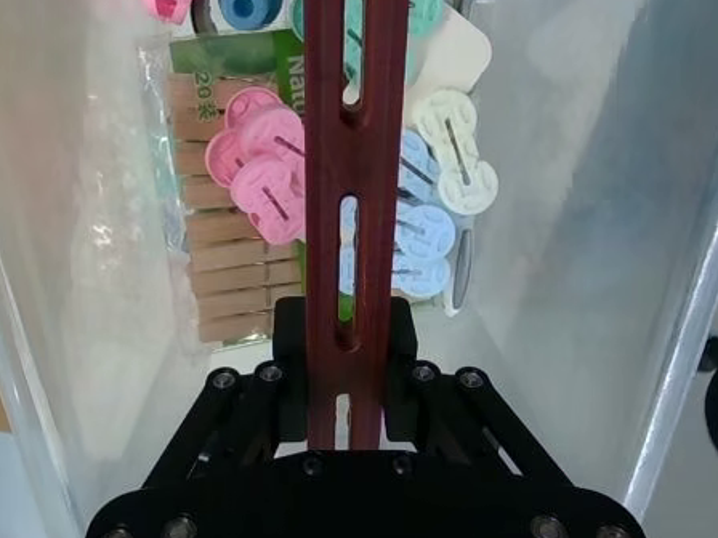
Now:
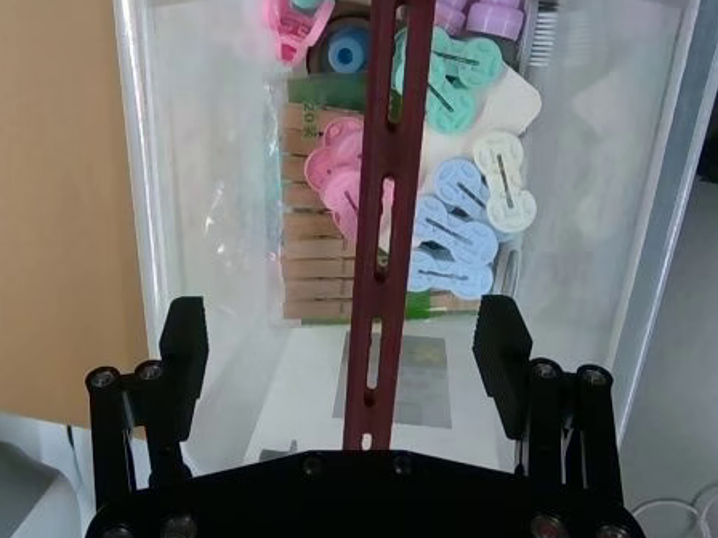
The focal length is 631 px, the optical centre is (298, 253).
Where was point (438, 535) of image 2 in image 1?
on the gripper
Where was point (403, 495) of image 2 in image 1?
on the gripper
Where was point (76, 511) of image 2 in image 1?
out of view
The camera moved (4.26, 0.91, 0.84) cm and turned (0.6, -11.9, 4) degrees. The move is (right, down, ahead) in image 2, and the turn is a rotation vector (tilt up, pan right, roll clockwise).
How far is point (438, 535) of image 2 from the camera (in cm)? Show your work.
Same point in image 1: it moves with the camera, so can't triangulate
Depth ≈ 10.8 cm
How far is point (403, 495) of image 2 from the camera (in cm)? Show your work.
Same point in image 1: it moves with the camera, so can't triangulate
Depth ≈ 11.5 cm
